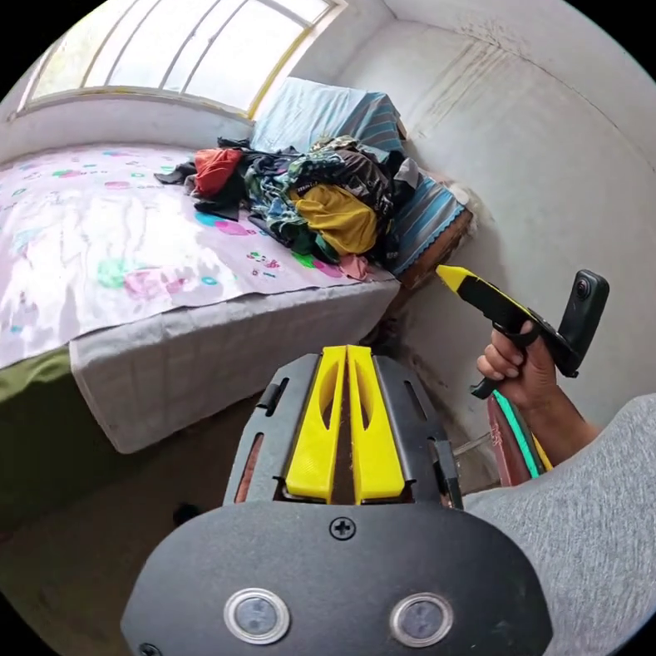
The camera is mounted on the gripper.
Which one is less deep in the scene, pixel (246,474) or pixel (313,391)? pixel (246,474)
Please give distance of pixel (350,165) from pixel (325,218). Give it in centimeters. 34.5
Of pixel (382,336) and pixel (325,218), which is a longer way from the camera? pixel (382,336)
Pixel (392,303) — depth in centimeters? 162.2
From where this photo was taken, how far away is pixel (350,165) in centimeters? 106.1
